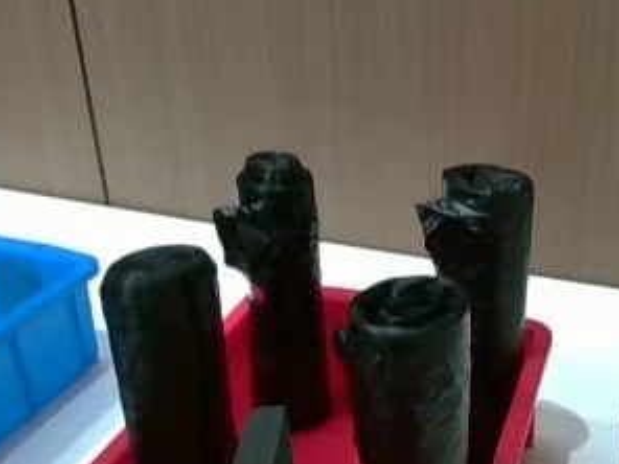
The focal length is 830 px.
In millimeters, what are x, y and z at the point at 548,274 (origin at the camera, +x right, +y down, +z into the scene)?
(187, 34, 629)

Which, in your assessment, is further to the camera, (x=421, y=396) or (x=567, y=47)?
(x=567, y=47)

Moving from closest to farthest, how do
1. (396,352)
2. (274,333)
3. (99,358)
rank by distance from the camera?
(396,352)
(274,333)
(99,358)

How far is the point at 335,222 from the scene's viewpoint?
2.283 ft

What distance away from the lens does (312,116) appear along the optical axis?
658mm

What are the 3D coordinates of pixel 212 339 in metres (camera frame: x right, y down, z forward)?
(-0.039, 0.044, 0.353)

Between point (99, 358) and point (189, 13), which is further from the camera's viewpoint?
point (189, 13)

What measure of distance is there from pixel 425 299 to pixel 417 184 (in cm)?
34.5

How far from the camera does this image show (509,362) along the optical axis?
41.7 cm

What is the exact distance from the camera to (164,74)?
70.4 cm

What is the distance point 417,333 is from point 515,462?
11.0 cm

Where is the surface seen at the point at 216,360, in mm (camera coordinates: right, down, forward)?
(-37, 53, 360)

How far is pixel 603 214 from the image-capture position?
1.921ft

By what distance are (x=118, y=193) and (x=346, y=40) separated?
283 millimetres

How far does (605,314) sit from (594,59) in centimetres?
18.4

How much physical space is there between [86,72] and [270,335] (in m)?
0.38

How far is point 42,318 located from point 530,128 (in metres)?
0.34

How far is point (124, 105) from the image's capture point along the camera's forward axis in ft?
2.42

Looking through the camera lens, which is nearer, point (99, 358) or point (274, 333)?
point (274, 333)

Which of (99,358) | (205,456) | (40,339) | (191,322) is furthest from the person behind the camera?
(99,358)

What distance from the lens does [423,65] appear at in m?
0.60

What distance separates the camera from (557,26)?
0.54 meters

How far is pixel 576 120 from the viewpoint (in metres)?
0.56
